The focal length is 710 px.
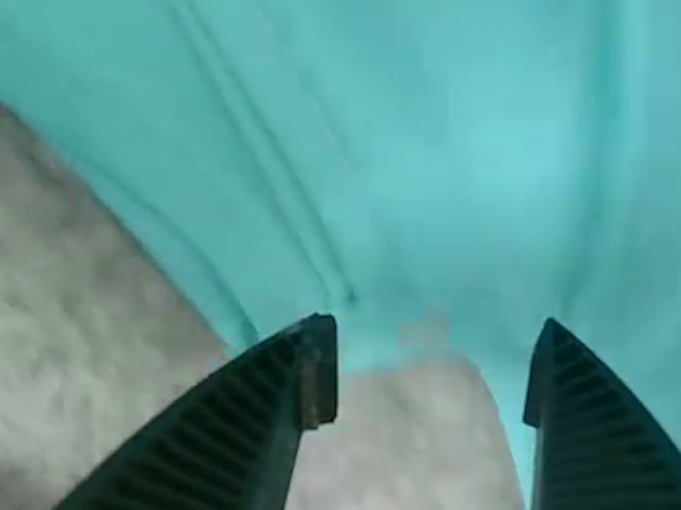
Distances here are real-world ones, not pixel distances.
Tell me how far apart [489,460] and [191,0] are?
0.131 meters

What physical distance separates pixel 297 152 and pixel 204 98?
20 millimetres

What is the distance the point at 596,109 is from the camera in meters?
0.126

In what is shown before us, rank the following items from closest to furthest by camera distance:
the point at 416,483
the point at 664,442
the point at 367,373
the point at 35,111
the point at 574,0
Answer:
1. the point at 664,442
2. the point at 574,0
3. the point at 35,111
4. the point at 367,373
5. the point at 416,483

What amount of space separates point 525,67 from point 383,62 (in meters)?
0.026

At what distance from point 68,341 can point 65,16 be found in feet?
0.270

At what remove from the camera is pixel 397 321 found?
0.161m

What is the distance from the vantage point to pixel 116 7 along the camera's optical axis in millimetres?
127

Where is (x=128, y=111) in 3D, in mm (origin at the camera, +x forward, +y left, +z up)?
(139, 40, 28)

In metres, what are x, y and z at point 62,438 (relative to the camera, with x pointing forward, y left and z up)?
(0.201, 0.075, -0.049)

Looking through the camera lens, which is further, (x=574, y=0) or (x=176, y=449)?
(x=574, y=0)

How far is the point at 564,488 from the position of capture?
0.088 m

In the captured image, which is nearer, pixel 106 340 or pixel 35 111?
pixel 35 111

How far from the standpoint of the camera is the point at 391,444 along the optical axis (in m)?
0.186

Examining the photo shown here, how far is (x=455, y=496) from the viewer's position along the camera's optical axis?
0.640 ft

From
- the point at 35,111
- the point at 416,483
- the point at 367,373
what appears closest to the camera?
the point at 35,111

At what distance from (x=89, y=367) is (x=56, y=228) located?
0.041 metres

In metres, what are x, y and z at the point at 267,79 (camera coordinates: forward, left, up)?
(0.133, 0.014, 0.033)

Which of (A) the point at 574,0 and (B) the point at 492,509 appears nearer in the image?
(A) the point at 574,0

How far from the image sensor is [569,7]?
120 mm

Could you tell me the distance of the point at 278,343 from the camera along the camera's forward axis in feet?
0.407

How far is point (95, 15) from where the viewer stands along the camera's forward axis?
12.8cm

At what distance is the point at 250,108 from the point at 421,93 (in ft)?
0.107
